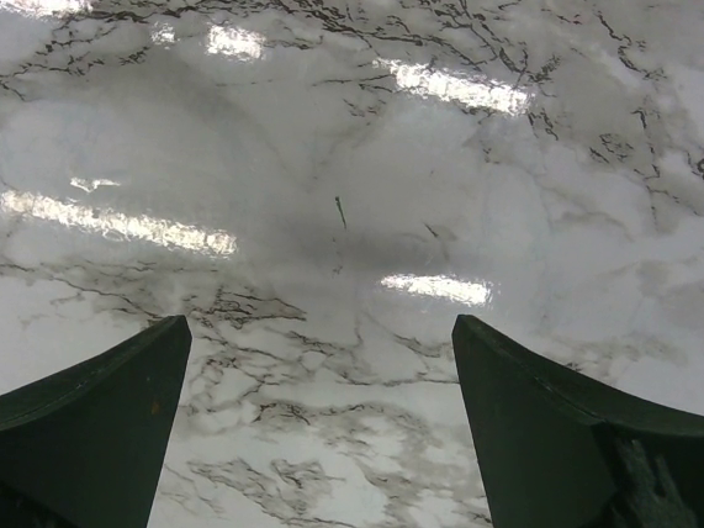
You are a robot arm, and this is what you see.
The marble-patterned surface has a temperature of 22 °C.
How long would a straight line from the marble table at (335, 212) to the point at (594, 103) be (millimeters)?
Estimated: 105 mm.
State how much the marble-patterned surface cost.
Can't tell from the photo.
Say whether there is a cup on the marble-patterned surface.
No, there is no cup on the surface.
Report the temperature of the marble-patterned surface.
22 °C
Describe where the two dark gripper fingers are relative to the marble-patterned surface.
The two dark gripper fingers are above the marble-patterned surface.
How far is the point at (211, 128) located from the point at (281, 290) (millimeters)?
Best guess: 71 mm.
